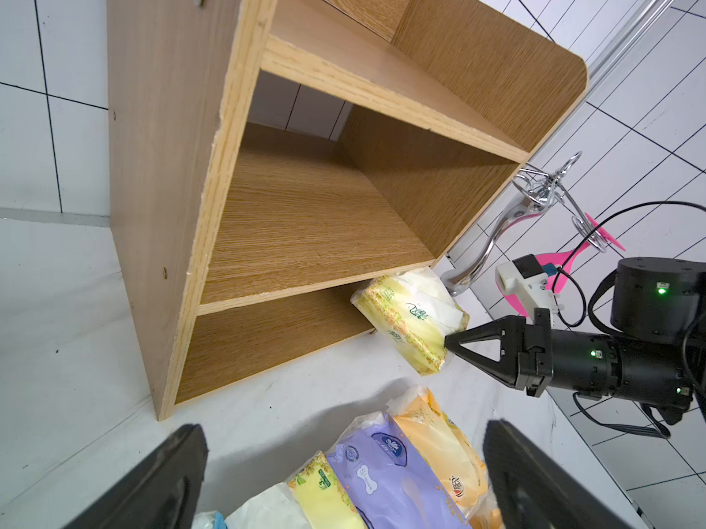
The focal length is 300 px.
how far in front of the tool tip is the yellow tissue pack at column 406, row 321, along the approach 21.3cm
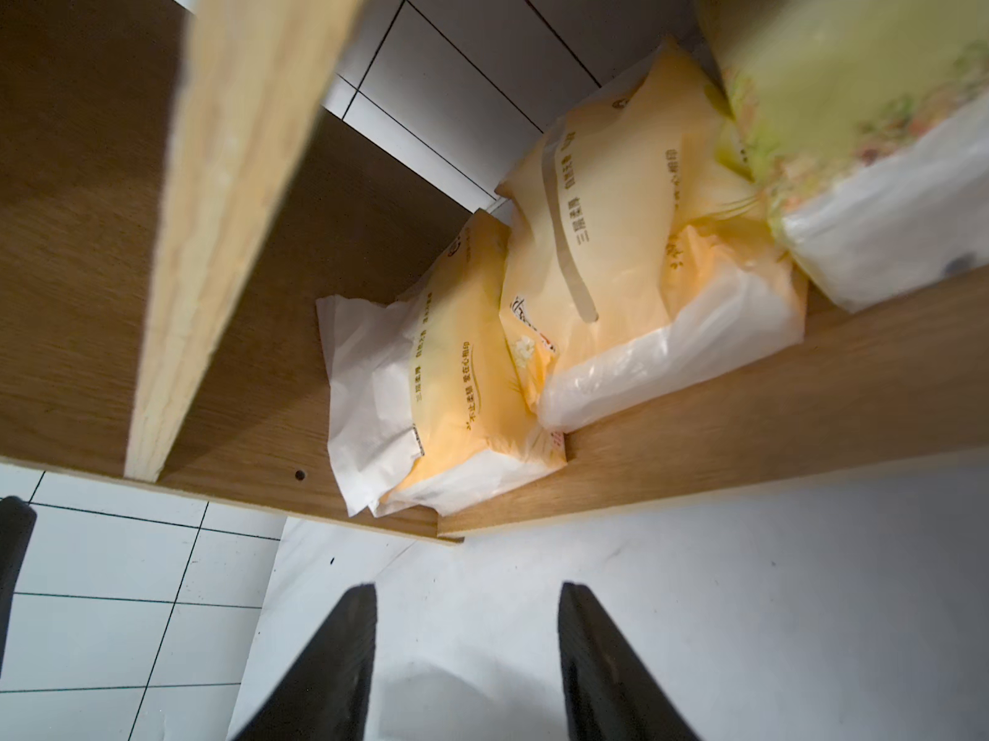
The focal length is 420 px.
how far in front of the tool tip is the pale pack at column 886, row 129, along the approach 3.1cm
